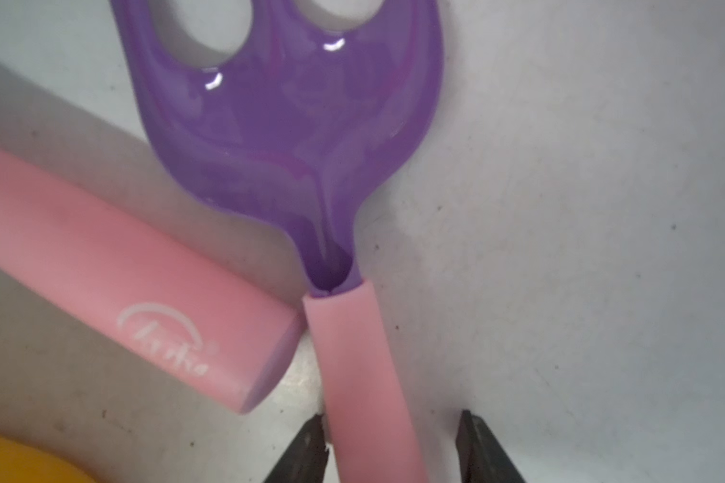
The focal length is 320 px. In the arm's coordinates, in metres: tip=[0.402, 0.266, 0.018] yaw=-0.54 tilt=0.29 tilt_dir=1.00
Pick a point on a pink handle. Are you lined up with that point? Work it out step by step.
Pink handle: pixel (365, 387)
Where the gripper would land: (398, 435)
Error right in the image ≈ -0.008 m
Error up in the image ≈ 0.025 m
Image right, in the arm's axes = (cos(yaw), sin(yaw)) = (cos(-0.54), sin(-0.54)) = (0.858, -0.514)
Image up, in the arm's axes = (-sin(yaw), cos(yaw)) = (0.514, 0.858)
Move = error right × image right + error up × image up = -0.008 × (0.858, -0.514) + 0.025 × (0.514, 0.858) = (0.006, 0.026) m
Goal = tip + move = (0.402, 0.266) + (0.006, 0.026) = (0.408, 0.292) m
Length of the move = √(0.006² + 0.026²) = 0.027 m
Lined up (within 0.02 m)? 0.027 ≥ 0.02, so no
